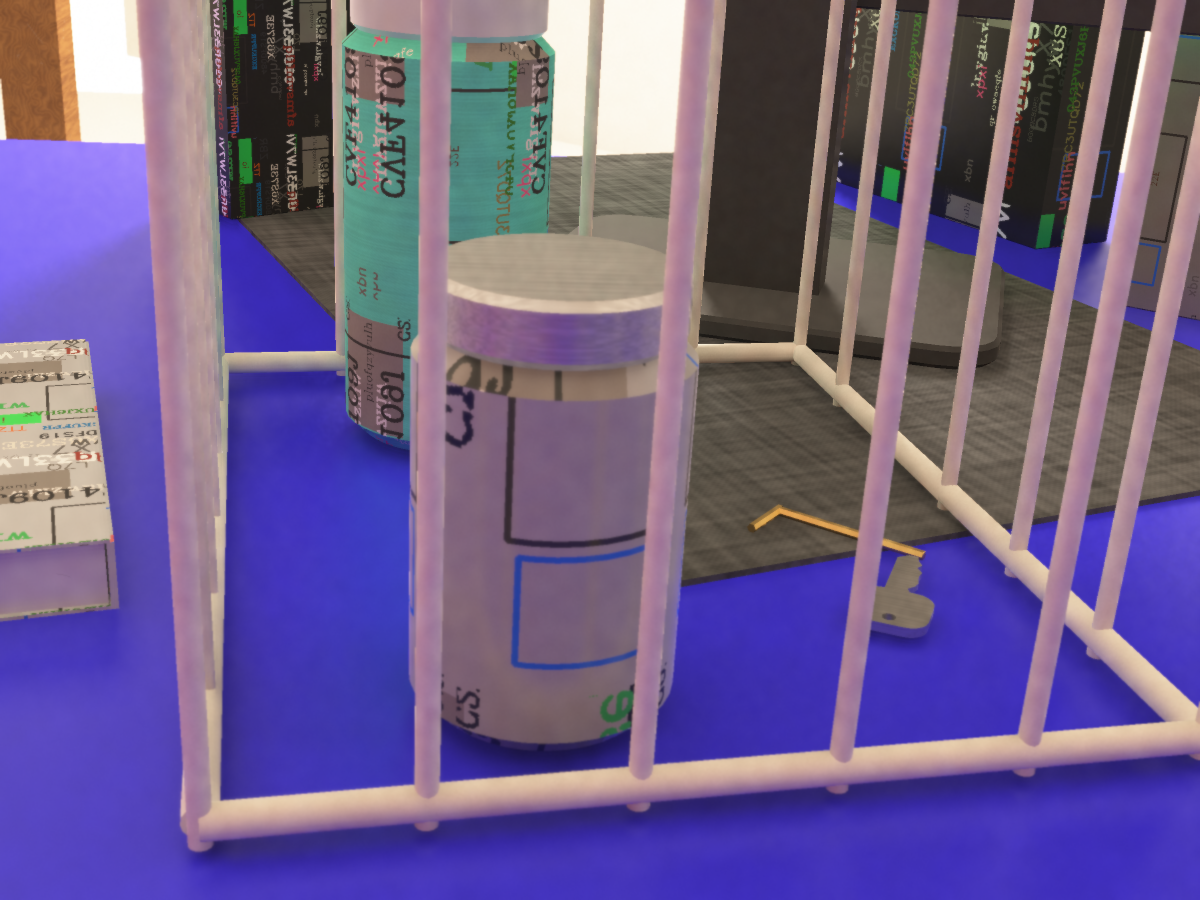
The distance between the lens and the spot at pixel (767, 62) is 647 millimetres.
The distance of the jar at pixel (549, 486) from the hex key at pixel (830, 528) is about 173 millimetres.
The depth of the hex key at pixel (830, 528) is 464 millimetres.
